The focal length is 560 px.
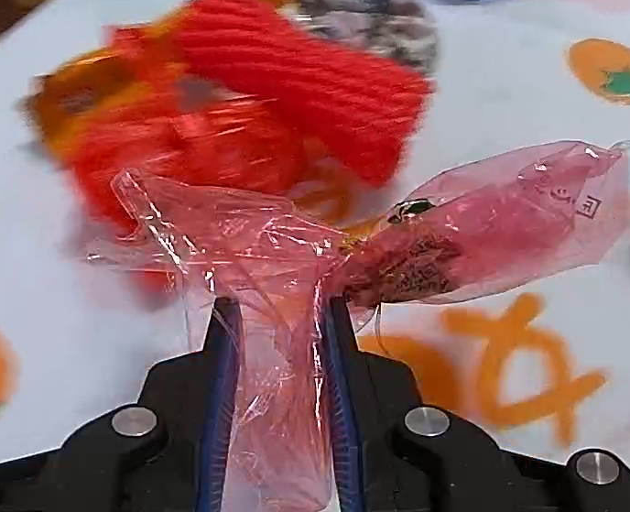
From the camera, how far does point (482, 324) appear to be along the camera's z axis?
190mm

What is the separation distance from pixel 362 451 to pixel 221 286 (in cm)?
5.4

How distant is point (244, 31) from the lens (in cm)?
20.8

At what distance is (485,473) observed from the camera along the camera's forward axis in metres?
0.070

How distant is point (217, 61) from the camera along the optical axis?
0.701 ft

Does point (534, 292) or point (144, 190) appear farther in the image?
point (534, 292)

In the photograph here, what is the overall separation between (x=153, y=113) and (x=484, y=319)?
13.8cm

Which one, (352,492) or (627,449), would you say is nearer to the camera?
(352,492)

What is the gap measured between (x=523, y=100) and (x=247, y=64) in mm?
139

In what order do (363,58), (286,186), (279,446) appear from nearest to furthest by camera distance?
(279,446), (363,58), (286,186)

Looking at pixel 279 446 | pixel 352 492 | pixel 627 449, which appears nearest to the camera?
pixel 352 492

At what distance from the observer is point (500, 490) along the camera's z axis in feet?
0.221

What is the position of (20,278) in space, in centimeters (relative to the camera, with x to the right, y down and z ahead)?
(-10.9, 1.1, 19.2)

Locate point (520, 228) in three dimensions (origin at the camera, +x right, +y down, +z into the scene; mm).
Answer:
(47, -5, 124)

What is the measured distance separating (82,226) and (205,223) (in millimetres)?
108

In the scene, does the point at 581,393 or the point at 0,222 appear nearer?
the point at 581,393

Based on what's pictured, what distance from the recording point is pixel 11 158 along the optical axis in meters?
0.228

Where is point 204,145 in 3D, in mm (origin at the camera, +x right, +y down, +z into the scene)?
(-38, -38, 189)

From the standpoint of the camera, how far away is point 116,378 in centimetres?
17.4

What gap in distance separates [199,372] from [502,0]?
1.030 ft

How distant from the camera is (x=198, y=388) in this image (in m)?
0.089

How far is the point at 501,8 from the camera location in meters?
0.307

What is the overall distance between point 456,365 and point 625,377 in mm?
63
